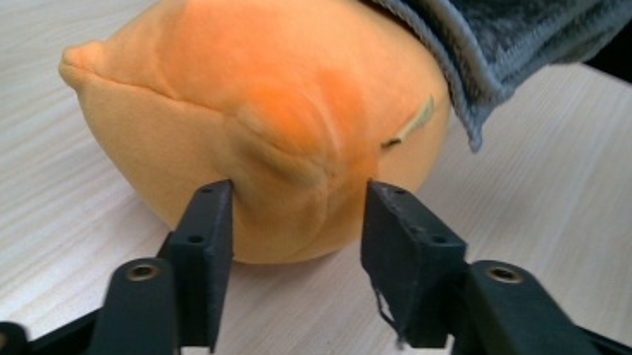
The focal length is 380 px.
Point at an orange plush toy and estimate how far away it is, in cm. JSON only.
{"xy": [266, 87], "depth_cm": 11.6}
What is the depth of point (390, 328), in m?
0.154
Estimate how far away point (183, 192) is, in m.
0.126
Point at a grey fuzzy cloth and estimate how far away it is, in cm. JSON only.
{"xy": [496, 31], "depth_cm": 13.9}
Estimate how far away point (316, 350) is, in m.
0.147
